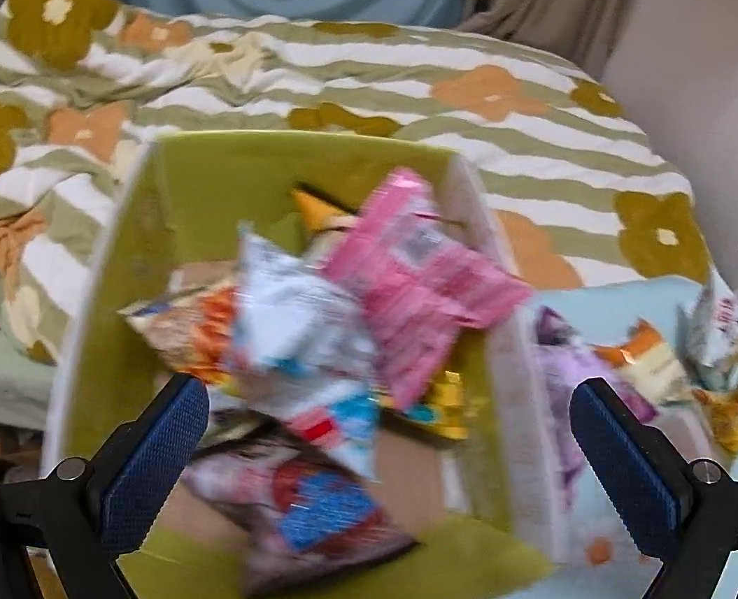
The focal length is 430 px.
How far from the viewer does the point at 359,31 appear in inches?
38.39

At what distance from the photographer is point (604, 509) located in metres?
0.295

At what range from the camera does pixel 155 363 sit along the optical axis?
302mm

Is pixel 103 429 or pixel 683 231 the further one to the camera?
pixel 683 231

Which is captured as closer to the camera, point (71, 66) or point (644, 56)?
point (71, 66)

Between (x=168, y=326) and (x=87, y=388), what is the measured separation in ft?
0.219

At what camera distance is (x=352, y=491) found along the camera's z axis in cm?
22.9

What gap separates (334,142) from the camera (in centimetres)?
31.4

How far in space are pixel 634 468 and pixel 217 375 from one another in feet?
0.778

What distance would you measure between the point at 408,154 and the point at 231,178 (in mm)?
141

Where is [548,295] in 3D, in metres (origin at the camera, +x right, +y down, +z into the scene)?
(0.181, -0.002, 0.414)

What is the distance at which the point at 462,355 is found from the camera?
28.8 cm

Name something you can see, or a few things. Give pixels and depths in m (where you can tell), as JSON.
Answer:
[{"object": "green cardboard box", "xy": [198, 191], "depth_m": 0.320}, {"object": "orange chips bag", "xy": [191, 324], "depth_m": 0.252}, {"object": "purple bag", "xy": [559, 368], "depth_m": 0.275}, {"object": "white-and-blue bag", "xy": [296, 317]}, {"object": "pink bag", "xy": [422, 282], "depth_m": 0.247}]

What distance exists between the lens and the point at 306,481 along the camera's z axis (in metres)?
0.220

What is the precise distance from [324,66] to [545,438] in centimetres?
93.9

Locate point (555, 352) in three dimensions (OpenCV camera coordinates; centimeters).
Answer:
(13.0, 4.0, 28.4)

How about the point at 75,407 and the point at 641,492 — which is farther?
the point at 75,407

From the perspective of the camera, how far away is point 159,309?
25.2 cm
